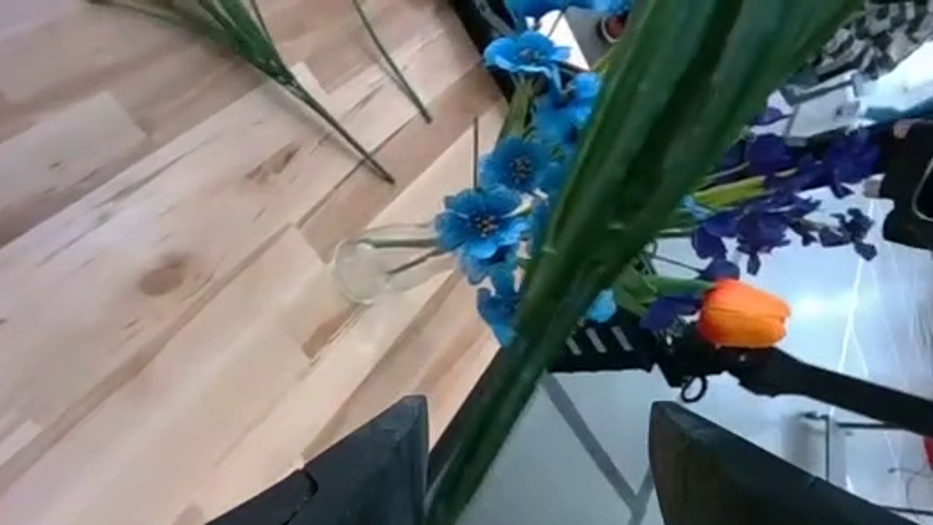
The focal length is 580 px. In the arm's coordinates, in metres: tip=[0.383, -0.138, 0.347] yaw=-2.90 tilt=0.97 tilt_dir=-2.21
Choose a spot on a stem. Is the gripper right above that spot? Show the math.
Stem: pixel (599, 216)
Where the gripper would land: (73, 442)
Gap right in the image ≈ -0.018 m (as if seen from straight overhead; perspective puts the point's pixel right of the landing spot)
Gap up in the image ≈ 0.030 m
Image right, in the arm's axes = (cos(yaw), sin(yaw)) = (cos(-2.90), sin(-2.90)) = (-0.971, -0.239)
Image up, in the arm's axes = (-sin(yaw), cos(yaw)) = (0.239, -0.971)
Move = gap right * image right + gap up * image up = -0.018 * (-0.971, -0.239) + 0.030 * (0.239, -0.971) = (0.025, -0.025) m
Target = tip + move = (0.383, -0.138) + (0.025, -0.025) = (0.408, -0.163) m
Length of the move = sqrt(0.025^2 + (-0.025)^2) = 0.035 m
Lined up (within 0.02 m)? 0.035 >= 0.02, so no
